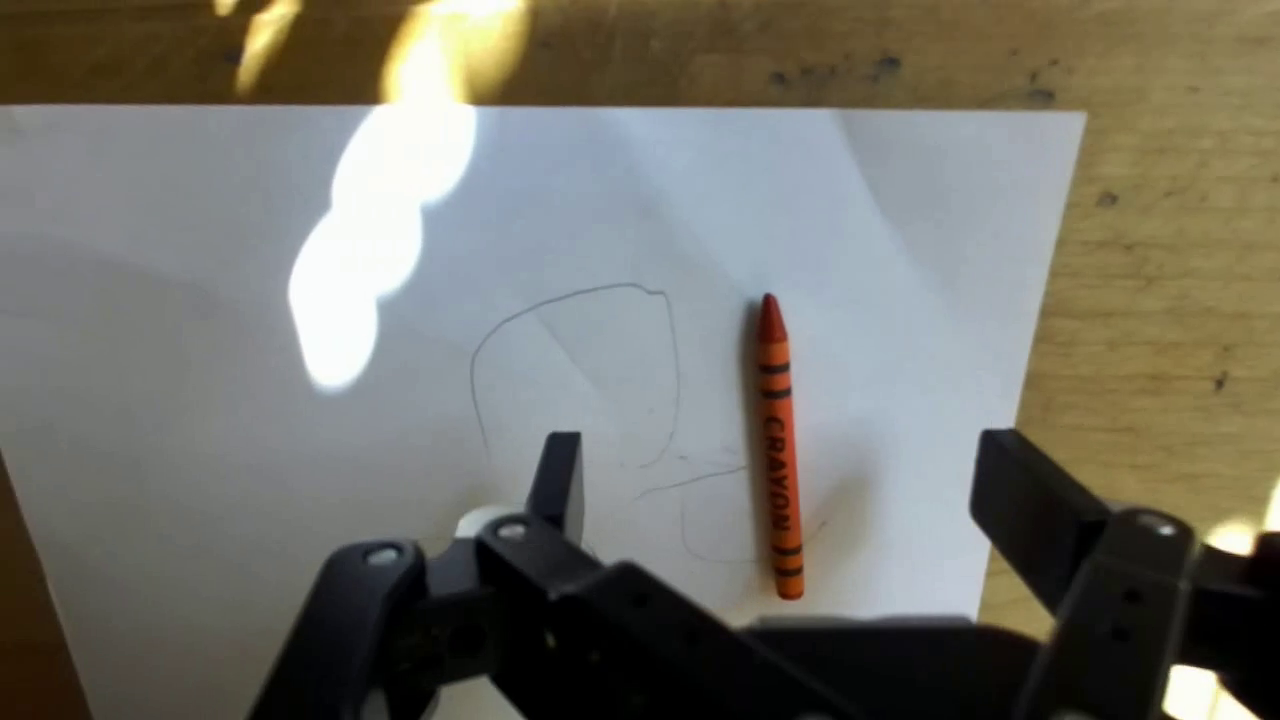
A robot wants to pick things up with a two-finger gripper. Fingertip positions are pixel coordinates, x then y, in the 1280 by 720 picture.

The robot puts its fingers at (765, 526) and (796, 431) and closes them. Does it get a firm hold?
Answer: No

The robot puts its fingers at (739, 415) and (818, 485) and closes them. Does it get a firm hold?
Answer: No

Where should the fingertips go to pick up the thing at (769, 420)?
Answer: [[723, 455], [836, 446]]

